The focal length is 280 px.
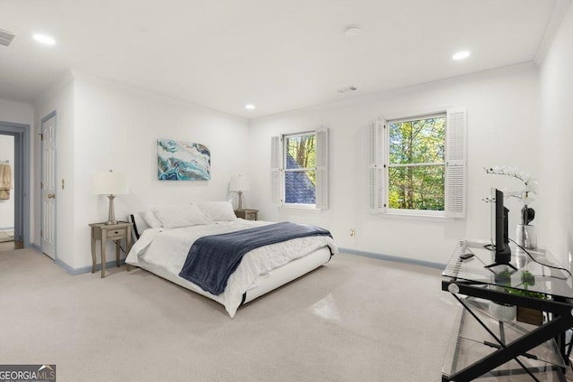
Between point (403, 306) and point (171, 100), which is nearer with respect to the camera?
point (403, 306)

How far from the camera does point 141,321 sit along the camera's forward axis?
7.96ft

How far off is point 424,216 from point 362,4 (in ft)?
9.51

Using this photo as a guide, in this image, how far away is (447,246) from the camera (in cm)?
384

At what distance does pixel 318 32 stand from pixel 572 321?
108 inches

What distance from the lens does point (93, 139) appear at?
3765mm

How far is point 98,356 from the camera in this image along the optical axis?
1923 mm

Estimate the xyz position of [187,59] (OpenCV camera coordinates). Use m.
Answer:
(-1.14, -1.52, 3.24)

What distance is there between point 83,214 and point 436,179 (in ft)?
16.0

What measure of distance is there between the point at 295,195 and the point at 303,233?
209cm

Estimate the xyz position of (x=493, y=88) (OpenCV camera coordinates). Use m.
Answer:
(2.61, -1.28, 3.51)

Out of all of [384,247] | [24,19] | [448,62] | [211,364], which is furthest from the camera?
[384,247]

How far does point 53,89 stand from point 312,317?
4.73m

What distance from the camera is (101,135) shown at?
3845mm

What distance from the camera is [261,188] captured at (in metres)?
5.93

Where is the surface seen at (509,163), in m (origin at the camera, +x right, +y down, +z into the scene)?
(2.74, -0.33, 3.43)

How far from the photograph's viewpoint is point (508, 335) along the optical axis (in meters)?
2.01

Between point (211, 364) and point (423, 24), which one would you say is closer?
point (211, 364)

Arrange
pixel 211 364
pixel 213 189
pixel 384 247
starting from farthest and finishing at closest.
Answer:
pixel 213 189 > pixel 384 247 > pixel 211 364

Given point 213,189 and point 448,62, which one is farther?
point 213,189

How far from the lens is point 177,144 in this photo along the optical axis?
4670 millimetres

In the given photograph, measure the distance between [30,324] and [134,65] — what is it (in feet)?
9.38

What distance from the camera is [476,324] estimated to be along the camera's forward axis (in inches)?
87.4
